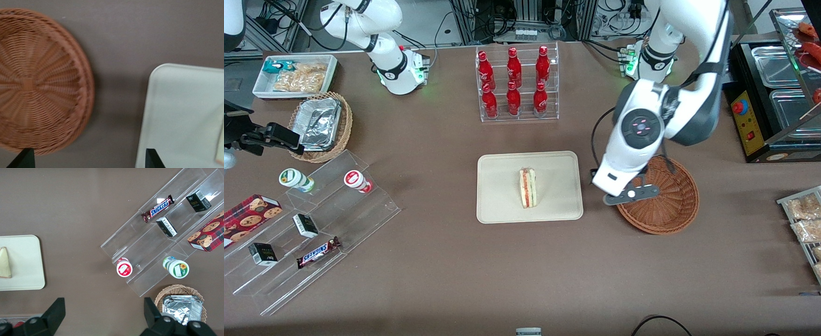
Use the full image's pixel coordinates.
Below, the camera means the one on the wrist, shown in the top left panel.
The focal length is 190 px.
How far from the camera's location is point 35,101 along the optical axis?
1.335ft

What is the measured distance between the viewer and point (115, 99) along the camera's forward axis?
404 millimetres

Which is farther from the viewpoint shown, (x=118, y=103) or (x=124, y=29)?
(x=118, y=103)

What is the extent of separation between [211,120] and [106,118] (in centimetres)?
21.9

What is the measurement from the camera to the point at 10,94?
410 millimetres

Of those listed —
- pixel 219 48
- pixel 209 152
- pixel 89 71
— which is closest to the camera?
pixel 89 71

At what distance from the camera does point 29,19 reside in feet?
1.074

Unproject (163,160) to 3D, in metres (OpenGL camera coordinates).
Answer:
(0.116, -0.172, -0.421)

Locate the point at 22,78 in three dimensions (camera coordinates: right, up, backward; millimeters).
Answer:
(-192, 12, -399)

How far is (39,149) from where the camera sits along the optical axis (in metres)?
0.390

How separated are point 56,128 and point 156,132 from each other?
0.219 metres

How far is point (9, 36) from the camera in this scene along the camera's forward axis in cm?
38.4

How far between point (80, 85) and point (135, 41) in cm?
13.8

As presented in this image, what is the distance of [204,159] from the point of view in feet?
1.354

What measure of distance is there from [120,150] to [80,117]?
0.443ft

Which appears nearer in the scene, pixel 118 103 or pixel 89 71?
pixel 89 71

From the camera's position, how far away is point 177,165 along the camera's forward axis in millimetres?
421

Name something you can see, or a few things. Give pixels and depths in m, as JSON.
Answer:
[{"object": "basket", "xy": [21, 80], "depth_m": 0.400}, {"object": "tray", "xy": [177, 117], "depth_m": 0.399}]
